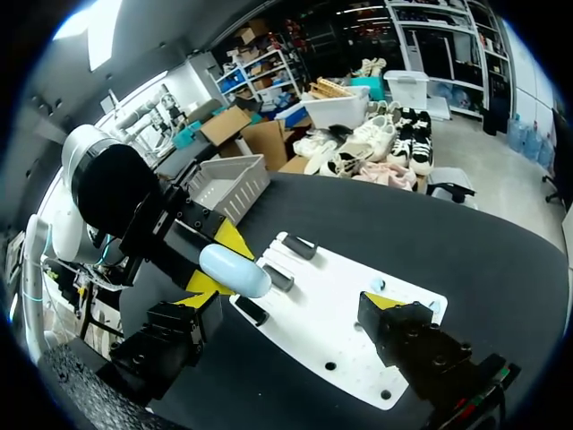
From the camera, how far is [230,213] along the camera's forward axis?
406 millimetres

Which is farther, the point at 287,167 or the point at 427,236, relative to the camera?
the point at 287,167

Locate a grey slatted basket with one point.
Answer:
(228, 184)

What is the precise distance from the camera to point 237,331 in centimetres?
25.8

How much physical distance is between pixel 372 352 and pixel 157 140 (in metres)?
4.479

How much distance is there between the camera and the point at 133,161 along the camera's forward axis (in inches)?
4.10

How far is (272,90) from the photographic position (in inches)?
118.39

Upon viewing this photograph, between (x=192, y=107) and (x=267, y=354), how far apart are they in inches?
194.76

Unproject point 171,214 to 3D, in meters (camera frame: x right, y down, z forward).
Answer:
(-0.108, -0.009, 0.148)

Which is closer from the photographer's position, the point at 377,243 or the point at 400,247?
the point at 400,247

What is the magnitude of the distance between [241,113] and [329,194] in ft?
4.208

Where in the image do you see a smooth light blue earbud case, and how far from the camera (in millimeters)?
[234,270], 115 millimeters

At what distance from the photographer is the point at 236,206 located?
0.417m

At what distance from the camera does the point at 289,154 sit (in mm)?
1551

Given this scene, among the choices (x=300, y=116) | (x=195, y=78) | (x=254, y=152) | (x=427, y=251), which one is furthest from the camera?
(x=195, y=78)

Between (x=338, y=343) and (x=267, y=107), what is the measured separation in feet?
12.855

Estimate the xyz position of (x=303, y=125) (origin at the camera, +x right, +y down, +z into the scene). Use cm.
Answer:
(13.4, -105.9, 181.9)

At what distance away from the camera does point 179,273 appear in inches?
4.90

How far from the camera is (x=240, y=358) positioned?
0.227 meters
